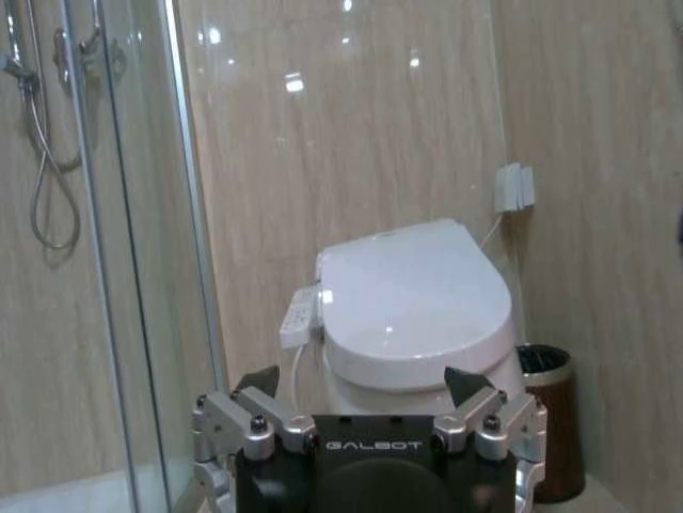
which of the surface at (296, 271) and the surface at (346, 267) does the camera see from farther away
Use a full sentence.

Comparing the surface at (346, 267) and the surface at (296, 271), the more distant object is the surface at (296, 271).

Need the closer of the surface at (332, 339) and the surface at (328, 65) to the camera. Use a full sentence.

Of the surface at (332, 339) and the surface at (328, 65), the camera is closer to the surface at (332, 339).

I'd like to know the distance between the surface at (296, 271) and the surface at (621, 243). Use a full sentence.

Taking depth into account, the surface at (296, 271) and the surface at (621, 243) are 867 millimetres apart.

